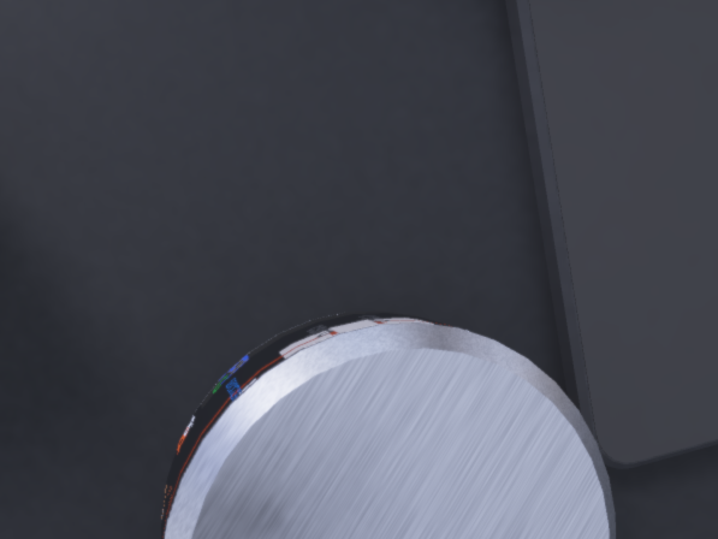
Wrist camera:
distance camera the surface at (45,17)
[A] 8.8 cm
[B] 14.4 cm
[B] 14.4 cm

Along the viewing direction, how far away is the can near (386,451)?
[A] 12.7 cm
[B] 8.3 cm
[A] 12.7 cm

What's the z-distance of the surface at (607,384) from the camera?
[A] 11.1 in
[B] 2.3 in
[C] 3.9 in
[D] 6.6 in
[D] 6.6 in

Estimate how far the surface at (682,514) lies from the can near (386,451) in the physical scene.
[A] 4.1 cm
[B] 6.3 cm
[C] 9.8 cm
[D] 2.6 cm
[C] 9.8 cm

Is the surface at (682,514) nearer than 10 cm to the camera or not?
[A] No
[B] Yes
[A] No

